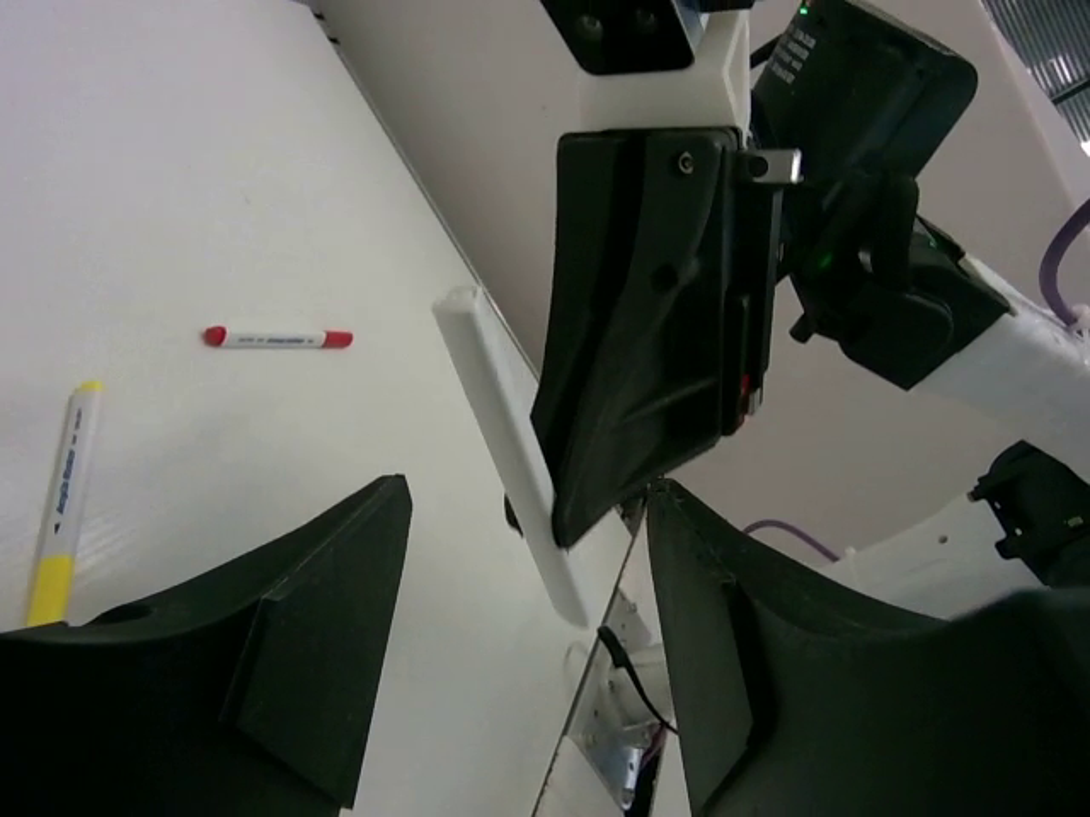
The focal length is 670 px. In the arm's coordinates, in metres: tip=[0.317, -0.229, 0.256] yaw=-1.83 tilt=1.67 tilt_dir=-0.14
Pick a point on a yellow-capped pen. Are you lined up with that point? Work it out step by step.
Yellow-capped pen: pixel (58, 537)
Spot straight below the gripper: (27, 776)
Gap right in the picture: about -0.040 m, ignoring height (the point only appears right of the landing spot because of the viewpoint)
Gap up in the picture: about 0.087 m
Picture right, in the arm's axes = (cos(yaw), sin(yaw)) = (cos(-1.83), sin(-1.83)) = (-0.256, -0.967)
Picture up, in the arm's axes = (-sin(yaw), cos(yaw)) = (0.967, -0.256)
Move = gap right * picture right + gap up * picture up = -0.040 * (-0.256, -0.967) + 0.087 * (0.967, -0.256) = (0.094, 0.016) m
Target = tip + move = (0.317, -0.229) + (0.094, 0.016) = (0.411, -0.213) m
Distance to move = sqrt(0.094^2 + 0.016^2) = 0.095 m
Lined up (within 0.02 m)? 0.095 >= 0.02, so no
